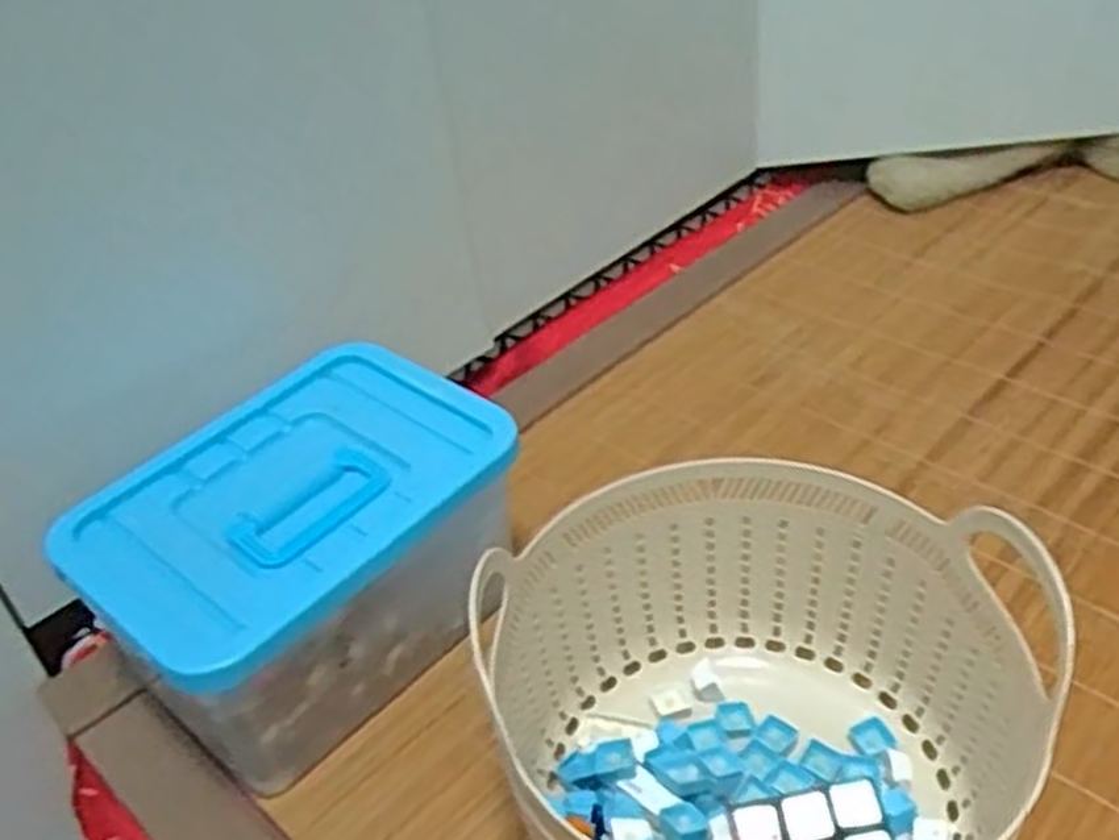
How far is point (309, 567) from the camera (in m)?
0.512
